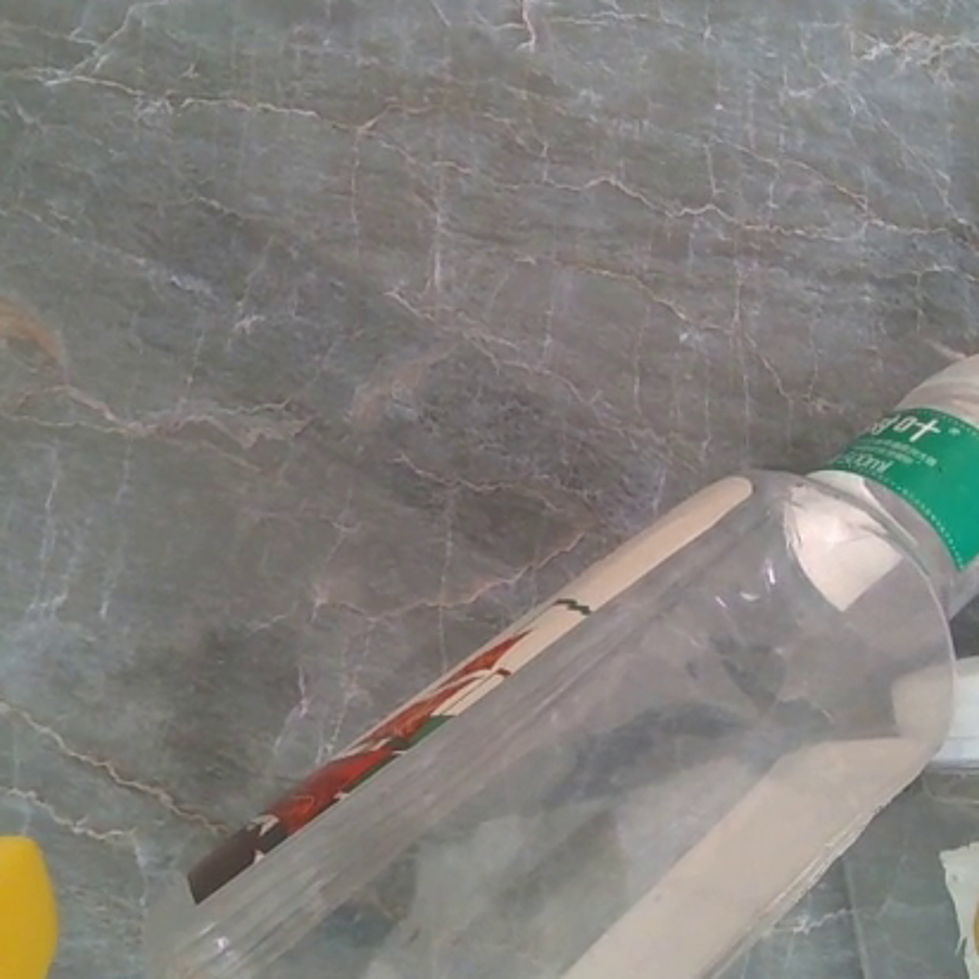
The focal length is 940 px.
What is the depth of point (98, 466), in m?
0.182
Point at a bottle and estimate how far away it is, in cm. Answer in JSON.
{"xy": [478, 911], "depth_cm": 13.3}
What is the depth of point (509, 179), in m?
0.214
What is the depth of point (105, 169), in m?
0.190
